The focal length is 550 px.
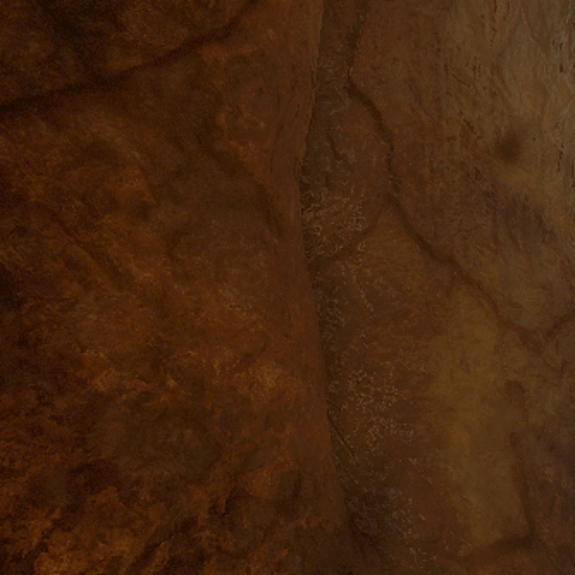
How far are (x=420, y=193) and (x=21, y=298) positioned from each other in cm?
189

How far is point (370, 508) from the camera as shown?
256 cm

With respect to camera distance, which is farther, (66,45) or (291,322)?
(291,322)

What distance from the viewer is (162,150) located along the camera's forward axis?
67.7 inches

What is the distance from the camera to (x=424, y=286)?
264 cm

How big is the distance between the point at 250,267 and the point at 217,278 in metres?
0.15

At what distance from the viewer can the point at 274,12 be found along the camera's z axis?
205 cm

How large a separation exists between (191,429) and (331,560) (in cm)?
77

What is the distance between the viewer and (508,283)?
2.87 meters

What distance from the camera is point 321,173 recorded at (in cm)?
273

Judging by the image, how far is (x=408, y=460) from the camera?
2550mm

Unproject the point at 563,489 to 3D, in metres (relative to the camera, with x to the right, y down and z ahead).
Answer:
(1.43, 1.05, 2.80)

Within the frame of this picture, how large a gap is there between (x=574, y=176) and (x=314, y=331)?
2426 mm

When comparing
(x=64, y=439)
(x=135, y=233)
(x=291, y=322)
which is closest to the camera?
(x=64, y=439)

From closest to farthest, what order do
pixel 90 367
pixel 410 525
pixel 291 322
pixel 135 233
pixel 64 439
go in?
pixel 64 439 < pixel 90 367 < pixel 135 233 < pixel 291 322 < pixel 410 525

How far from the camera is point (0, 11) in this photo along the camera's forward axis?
1.47m

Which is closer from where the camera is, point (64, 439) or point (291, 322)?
point (64, 439)

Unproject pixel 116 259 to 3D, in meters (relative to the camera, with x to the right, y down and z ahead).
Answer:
(-0.50, -0.08, 1.63)

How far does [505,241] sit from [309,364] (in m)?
1.38

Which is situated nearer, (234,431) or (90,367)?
(90,367)

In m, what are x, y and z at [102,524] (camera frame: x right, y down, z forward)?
(-0.48, 0.61, 1.42)

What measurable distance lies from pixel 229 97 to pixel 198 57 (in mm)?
164

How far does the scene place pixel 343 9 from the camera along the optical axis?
2.53 metres
